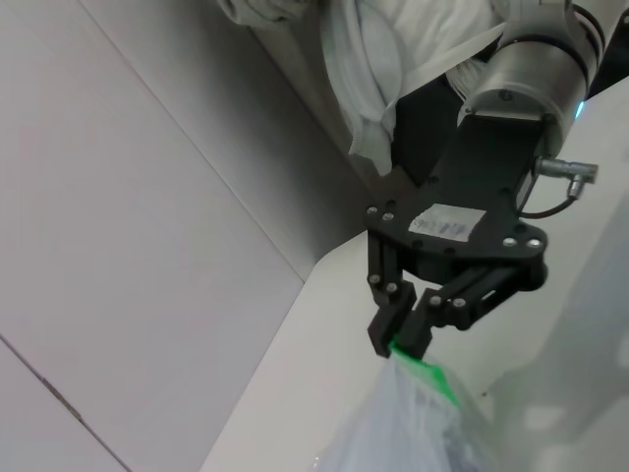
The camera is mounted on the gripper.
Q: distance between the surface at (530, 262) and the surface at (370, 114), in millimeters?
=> 538
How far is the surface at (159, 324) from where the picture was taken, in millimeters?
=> 586
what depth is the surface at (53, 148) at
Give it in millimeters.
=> 564
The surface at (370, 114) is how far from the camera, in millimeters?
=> 750
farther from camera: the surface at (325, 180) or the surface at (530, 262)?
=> surface at (325, 180)
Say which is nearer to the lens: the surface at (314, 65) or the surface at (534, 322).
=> surface at (534, 322)
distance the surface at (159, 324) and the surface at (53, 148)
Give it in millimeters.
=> 193
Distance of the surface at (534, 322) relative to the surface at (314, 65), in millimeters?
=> 640
